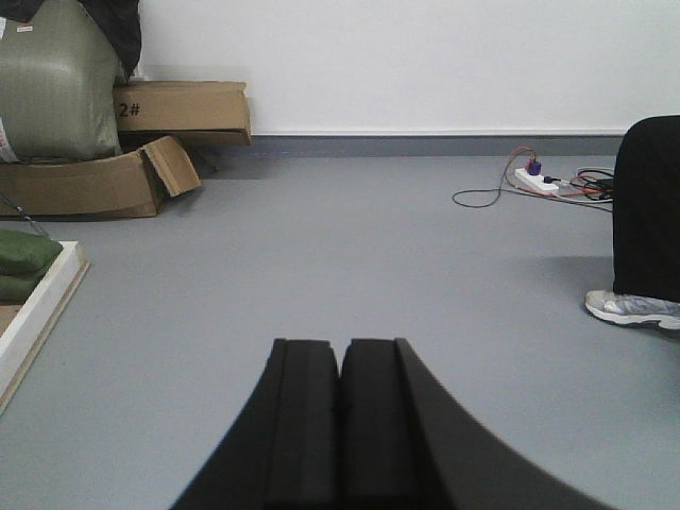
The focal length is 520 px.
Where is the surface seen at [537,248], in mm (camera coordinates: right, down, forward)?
(701, 41, 1875)

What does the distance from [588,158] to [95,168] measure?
7.113 ft

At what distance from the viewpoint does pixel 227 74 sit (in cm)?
230.8

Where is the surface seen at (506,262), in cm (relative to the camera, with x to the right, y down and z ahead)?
(56.6, 9.0, 179.3)

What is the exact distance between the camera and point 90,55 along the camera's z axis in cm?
185.3

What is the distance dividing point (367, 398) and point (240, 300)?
4.989ft

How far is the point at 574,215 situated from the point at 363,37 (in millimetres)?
1127

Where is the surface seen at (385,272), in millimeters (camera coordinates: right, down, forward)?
(150, 119, 1731)

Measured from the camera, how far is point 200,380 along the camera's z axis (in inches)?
51.83

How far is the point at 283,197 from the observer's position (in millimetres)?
2170

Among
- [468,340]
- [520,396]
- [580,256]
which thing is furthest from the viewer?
[580,256]

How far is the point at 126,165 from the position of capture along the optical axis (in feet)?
6.131

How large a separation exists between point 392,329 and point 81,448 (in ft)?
2.654

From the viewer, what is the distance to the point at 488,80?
2357 mm

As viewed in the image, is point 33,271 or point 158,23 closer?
point 33,271

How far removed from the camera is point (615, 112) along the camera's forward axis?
8.094 feet

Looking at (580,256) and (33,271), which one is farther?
(580,256)

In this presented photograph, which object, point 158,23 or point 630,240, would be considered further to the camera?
point 158,23

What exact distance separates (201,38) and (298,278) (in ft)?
3.894

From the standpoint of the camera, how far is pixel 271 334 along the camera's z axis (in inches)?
57.02

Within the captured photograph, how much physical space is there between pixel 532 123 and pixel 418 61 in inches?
25.23

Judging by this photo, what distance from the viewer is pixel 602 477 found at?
1111 mm

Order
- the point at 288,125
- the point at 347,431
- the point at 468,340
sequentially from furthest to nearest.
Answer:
the point at 288,125 > the point at 468,340 > the point at 347,431
